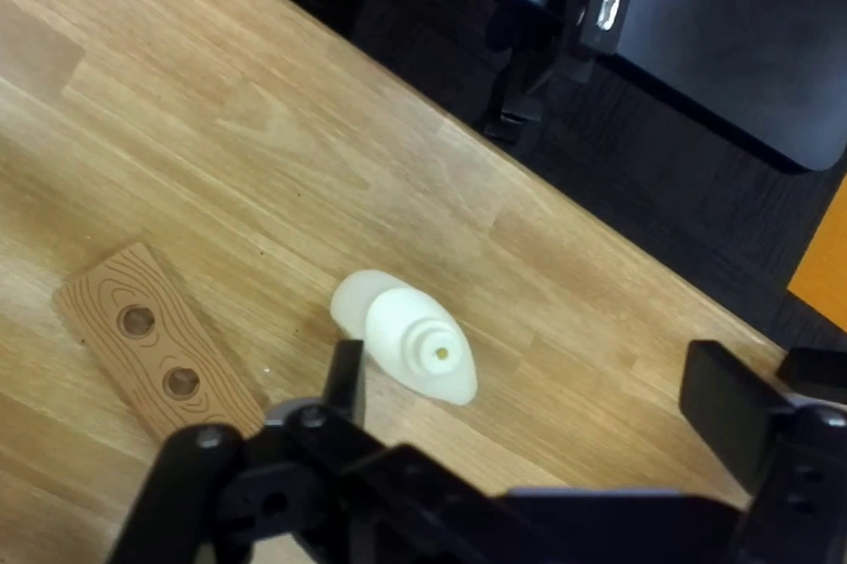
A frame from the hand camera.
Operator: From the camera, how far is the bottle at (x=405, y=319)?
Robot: 18.6 cm
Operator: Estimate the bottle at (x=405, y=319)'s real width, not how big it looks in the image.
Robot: 2.9 cm
